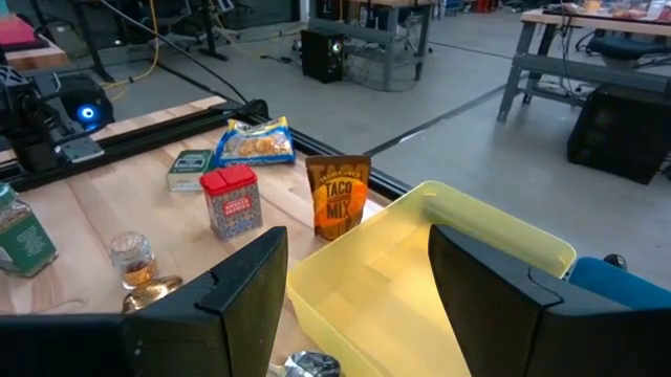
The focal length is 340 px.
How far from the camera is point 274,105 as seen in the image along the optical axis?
312.4 centimetres

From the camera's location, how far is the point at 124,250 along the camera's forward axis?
1.173ft

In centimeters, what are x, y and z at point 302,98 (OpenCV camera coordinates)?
(-29.5, -82.8, 325.4)

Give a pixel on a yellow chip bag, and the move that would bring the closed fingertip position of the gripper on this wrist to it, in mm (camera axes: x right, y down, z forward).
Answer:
[253,143], offset (-154, -94, 503)

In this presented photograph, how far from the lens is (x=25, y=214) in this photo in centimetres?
37.7

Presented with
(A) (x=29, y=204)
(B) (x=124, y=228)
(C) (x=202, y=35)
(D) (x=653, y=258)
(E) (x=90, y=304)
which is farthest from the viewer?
(C) (x=202, y=35)

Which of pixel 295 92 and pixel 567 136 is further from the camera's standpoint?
pixel 295 92

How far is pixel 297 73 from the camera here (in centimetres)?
389.7

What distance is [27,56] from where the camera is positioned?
1.209 metres

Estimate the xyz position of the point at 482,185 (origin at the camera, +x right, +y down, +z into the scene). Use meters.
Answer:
(0.921, 0.000, 2.100)

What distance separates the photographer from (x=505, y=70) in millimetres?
4070

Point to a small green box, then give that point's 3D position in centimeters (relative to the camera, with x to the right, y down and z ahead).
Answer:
(190, 169), at (-22.8, -2.7, 54.4)

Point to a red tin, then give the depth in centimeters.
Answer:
(232, 202), 43.0 centimeters

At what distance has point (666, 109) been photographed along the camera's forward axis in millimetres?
1923

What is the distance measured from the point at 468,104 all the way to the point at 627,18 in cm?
130.7

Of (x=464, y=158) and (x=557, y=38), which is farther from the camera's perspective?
(x=557, y=38)

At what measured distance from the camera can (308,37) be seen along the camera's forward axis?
352.5 cm

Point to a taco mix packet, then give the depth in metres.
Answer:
(338, 196), 0.425 metres

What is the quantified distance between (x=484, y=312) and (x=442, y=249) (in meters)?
0.027

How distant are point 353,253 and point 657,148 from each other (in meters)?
2.538

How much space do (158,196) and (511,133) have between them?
2790 millimetres
